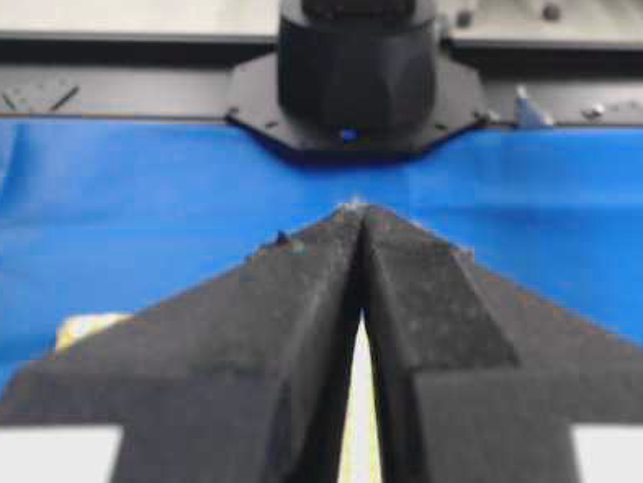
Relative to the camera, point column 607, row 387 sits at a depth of 7.7cm.
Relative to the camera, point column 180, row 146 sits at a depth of 76.3cm.
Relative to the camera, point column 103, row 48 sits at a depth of 90.5cm.
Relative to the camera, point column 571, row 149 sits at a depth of 75.8cm.
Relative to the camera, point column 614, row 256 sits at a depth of 64.6cm.
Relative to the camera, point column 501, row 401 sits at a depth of 7.6cm.
